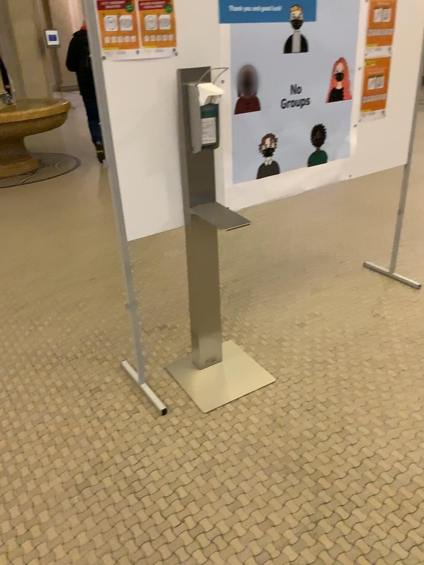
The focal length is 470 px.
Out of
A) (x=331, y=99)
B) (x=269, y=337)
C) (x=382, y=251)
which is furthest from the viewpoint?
(x=382, y=251)

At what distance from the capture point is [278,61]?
2.00 meters

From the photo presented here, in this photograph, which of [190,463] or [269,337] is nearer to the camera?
[190,463]

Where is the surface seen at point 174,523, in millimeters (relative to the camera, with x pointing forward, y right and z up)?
(1563, -122, -824)

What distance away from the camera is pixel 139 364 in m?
2.28

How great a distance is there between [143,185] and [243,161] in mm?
497

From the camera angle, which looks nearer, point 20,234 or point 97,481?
point 97,481

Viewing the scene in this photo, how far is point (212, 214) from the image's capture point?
1.99 meters

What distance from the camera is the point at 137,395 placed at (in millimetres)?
2154

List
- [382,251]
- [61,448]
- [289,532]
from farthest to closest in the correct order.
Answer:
[382,251] > [61,448] > [289,532]

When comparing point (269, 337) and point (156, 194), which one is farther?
point (269, 337)

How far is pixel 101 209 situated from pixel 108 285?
65.7 inches

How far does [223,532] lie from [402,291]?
1929mm

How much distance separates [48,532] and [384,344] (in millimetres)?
1744

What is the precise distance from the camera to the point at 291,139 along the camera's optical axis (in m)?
2.19

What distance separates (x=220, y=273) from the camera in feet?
10.7

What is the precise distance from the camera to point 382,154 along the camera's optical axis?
262 centimetres

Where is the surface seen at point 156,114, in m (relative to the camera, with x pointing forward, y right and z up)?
(1.75, -0.20, 0.60)

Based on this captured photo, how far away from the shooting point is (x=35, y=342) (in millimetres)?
2578

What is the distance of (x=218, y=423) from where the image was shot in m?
1.97

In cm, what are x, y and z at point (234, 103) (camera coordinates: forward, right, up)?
(194, 10, 72)

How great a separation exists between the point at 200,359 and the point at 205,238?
2.05ft

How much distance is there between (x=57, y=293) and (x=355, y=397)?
1979mm
